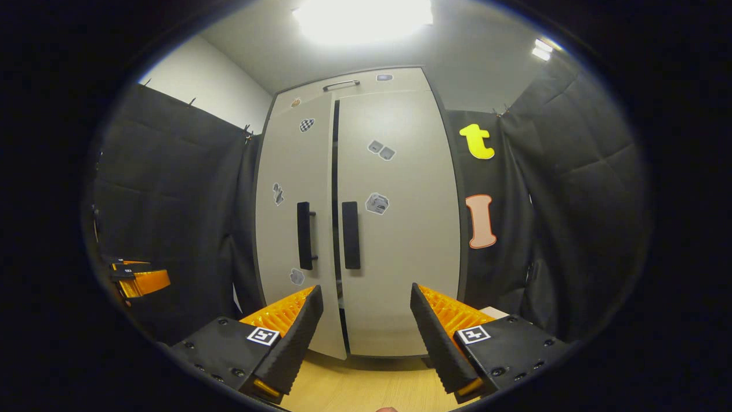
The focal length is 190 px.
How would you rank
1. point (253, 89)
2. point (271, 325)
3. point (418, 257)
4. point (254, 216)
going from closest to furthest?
point (271, 325) → point (418, 257) → point (254, 216) → point (253, 89)

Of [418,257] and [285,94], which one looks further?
[285,94]

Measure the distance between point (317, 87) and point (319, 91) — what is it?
36 millimetres

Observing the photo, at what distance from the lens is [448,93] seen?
0.970m

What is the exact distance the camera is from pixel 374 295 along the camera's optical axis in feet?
1.097

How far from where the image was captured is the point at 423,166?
0.351 m

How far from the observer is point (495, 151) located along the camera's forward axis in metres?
0.862

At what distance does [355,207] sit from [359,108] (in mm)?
284

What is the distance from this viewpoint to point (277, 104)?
1.576ft

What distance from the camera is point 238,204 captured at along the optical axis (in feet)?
2.611

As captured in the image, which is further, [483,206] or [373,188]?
[483,206]

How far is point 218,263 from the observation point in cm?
63.4

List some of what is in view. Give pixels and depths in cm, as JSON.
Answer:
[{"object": "shoe cabinet", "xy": [365, 217], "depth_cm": 36.0}]

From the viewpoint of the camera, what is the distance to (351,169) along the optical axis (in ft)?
1.245

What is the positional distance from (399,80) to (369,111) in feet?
0.576

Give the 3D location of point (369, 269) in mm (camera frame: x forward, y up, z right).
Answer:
(344, -142, 7)

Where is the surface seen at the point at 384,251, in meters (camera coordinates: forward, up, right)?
(0.345, -0.099, 0.035)

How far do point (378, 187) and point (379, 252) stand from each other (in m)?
0.143
